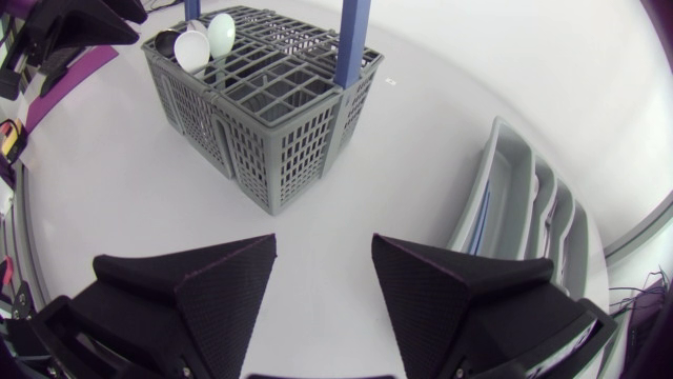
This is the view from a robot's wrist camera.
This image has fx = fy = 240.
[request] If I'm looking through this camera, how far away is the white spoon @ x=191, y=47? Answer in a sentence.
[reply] From the viewpoint of this photo, the white spoon @ x=191, y=47 is 13.9 centimeters away.
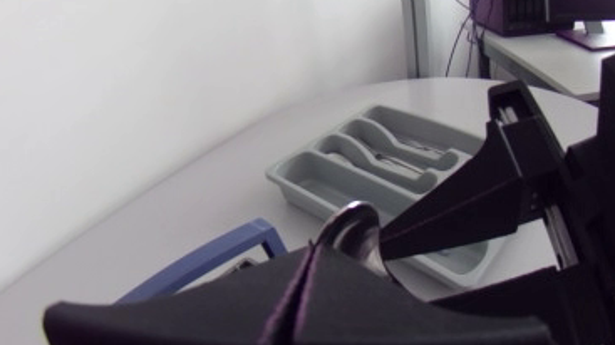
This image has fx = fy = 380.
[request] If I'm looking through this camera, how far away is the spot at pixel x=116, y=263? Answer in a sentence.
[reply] From the viewpoint of this photo, the spot at pixel x=116, y=263 is 56.3 centimeters away.
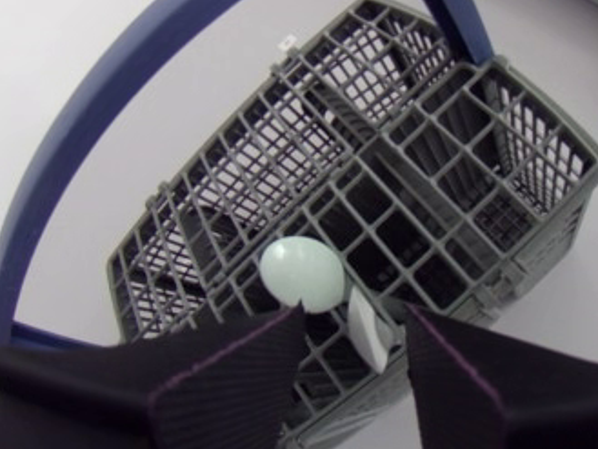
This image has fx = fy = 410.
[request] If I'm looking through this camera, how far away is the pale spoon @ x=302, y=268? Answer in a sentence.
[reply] From the viewpoint of this photo, the pale spoon @ x=302, y=268 is 12.9 centimeters away.
